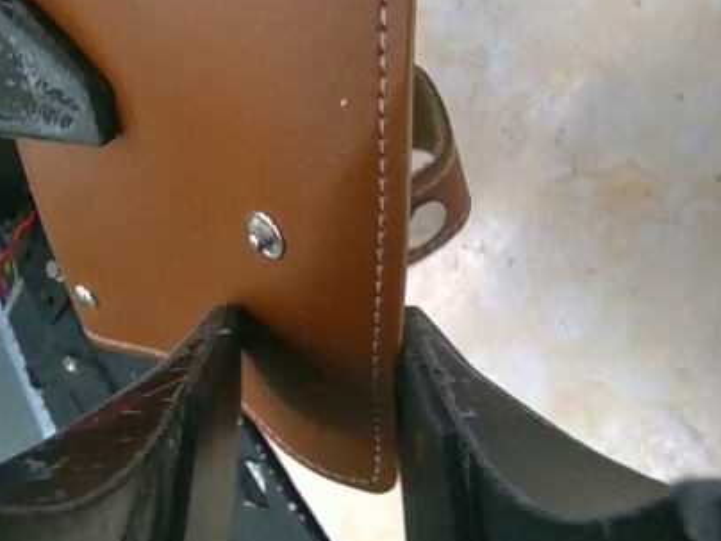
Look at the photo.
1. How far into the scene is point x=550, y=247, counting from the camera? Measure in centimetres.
26
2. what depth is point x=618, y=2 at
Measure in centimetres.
25
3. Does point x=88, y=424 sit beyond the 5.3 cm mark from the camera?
Yes
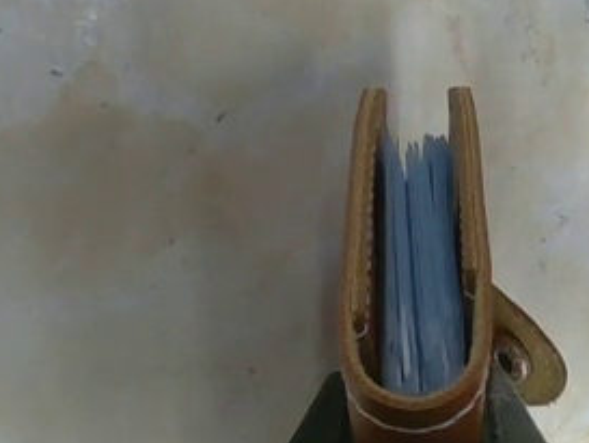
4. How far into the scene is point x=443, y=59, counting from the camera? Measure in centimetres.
18
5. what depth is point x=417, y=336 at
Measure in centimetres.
11
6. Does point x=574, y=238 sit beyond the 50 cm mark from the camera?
No
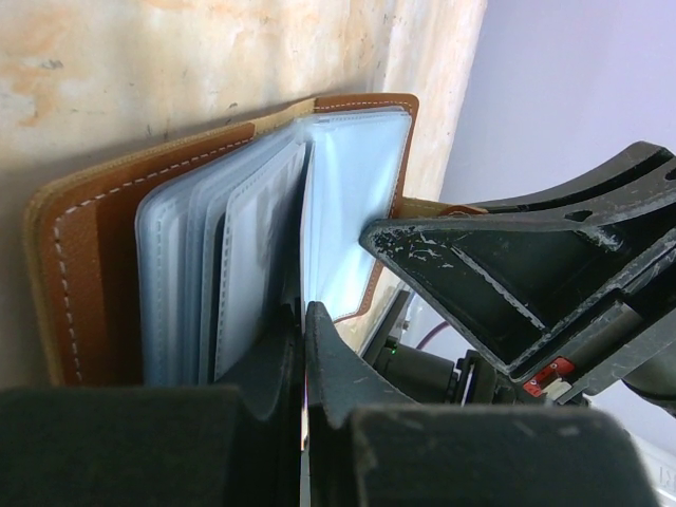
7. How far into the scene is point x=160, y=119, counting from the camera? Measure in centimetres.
8
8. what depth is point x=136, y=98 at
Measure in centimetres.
8
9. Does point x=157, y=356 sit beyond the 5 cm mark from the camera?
Yes
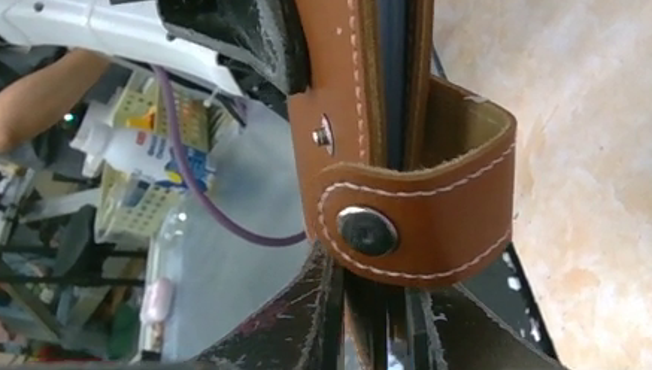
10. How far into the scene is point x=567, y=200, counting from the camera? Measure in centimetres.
36
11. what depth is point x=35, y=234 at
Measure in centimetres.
298
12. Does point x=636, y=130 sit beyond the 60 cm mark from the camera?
No
